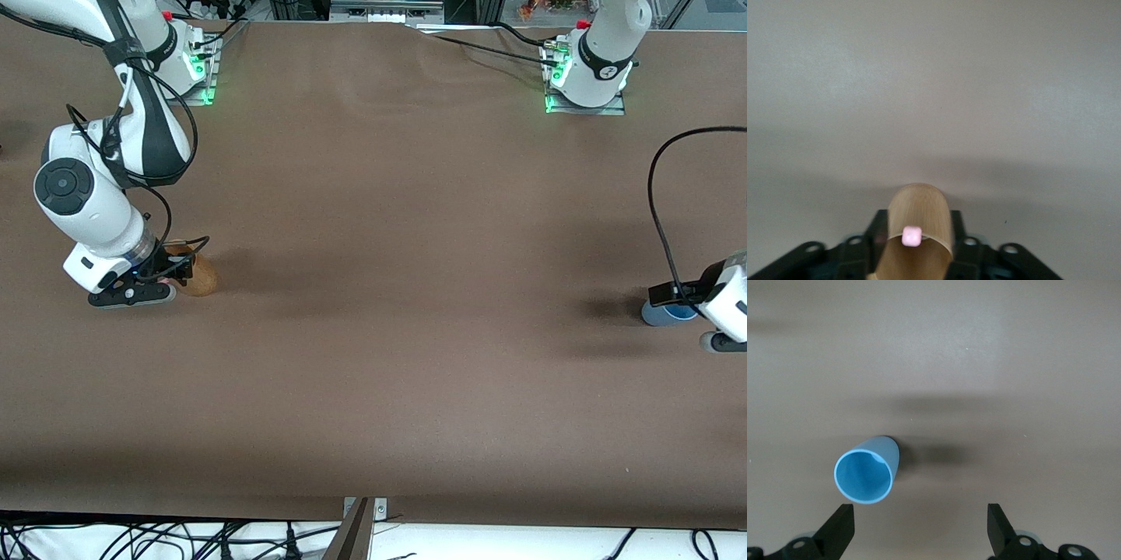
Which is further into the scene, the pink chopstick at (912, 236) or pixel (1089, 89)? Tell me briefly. Comparing pixel (1089, 89) and the pink chopstick at (912, 236), the more distant object is pixel (1089, 89).
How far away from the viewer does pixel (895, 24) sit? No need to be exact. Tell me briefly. Pixel (895, 24) is at a depth of 10 inches.
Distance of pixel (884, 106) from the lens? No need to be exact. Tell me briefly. In this image, the depth of pixel (884, 106) is roughly 11 inches.
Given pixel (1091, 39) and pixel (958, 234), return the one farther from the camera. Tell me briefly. Given pixel (1091, 39) and pixel (958, 234), the farther one from the lens is pixel (1091, 39).
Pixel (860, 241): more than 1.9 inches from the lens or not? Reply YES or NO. YES.
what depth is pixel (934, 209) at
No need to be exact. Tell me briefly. Looking through the camera, pixel (934, 209) is about 8 inches away.
